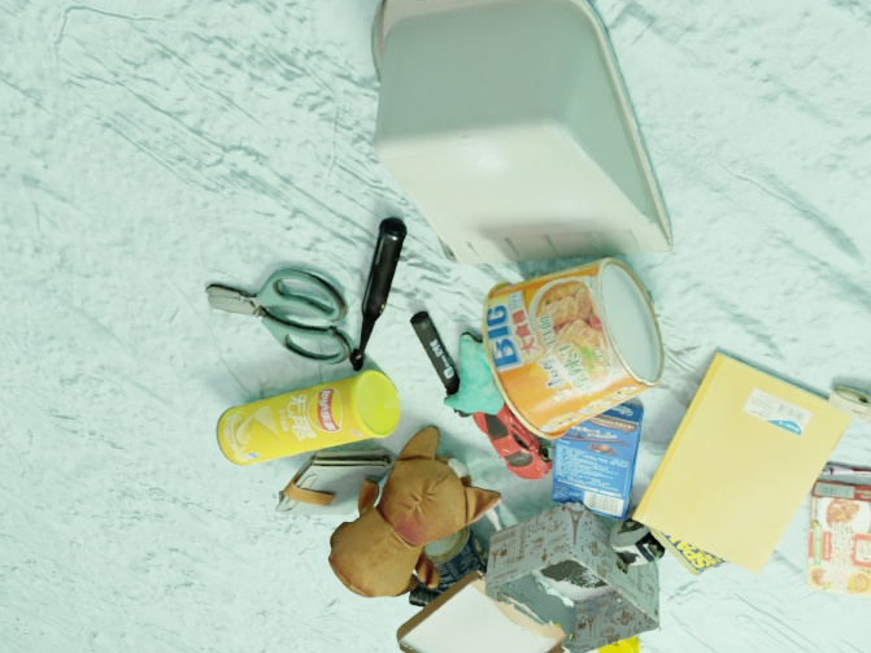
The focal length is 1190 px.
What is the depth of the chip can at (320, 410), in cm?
129.6
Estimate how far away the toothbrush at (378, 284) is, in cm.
117.1
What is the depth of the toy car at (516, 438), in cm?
125.3
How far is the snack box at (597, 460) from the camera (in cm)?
124.6
